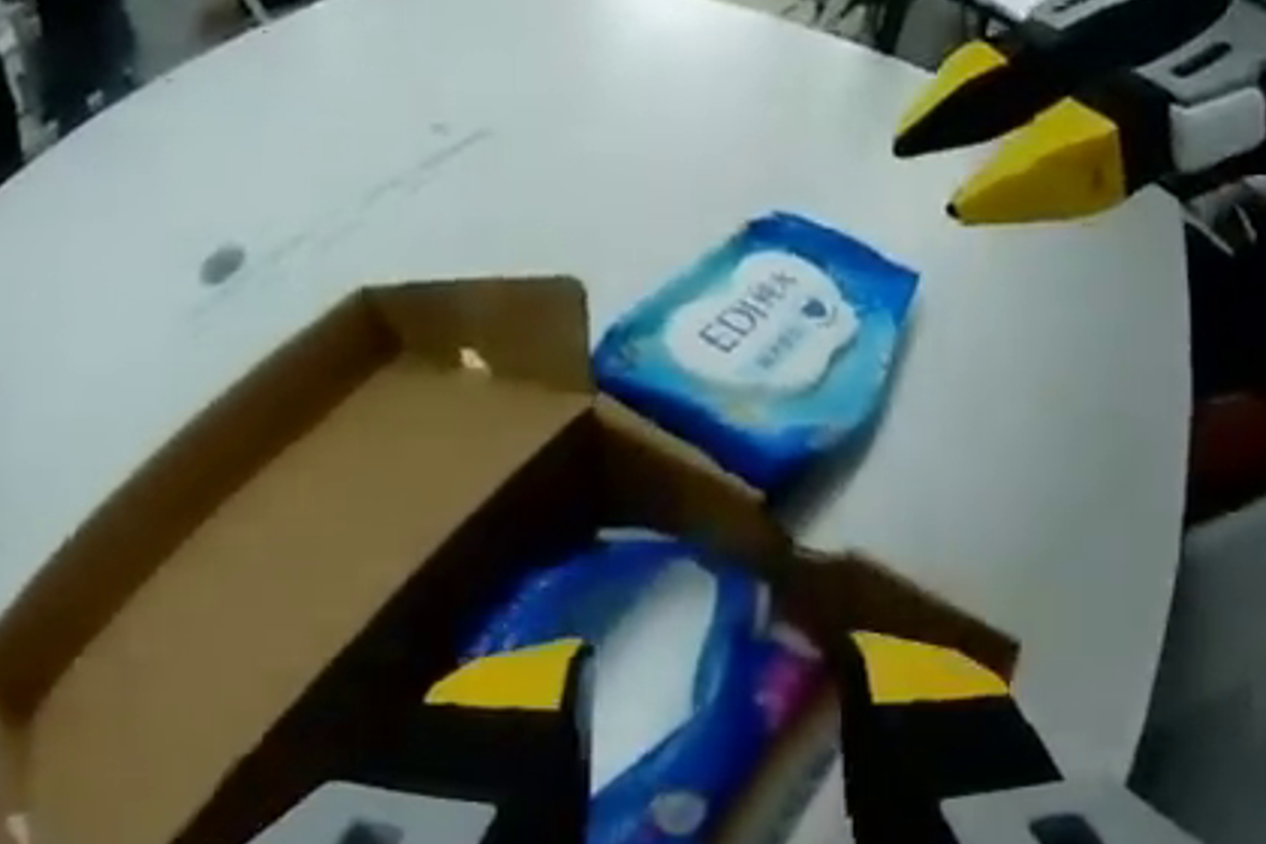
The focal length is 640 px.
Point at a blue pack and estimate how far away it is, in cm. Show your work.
Location: (761, 354)
Endpoints: (676, 278), (879, 407)
Size in the image = sqrt((879 - 676)^2 + (407 - 278)^2) = 241 px
Actual size ≈ 11.7 cm
Depth = focal length * actual size / size in the image = 640 * 11.7 / 241 = 31.1 cm
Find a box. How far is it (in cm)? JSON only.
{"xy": [296, 565], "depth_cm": 16.9}
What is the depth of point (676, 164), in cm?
45.9
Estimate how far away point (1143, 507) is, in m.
0.297
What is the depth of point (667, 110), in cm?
52.0
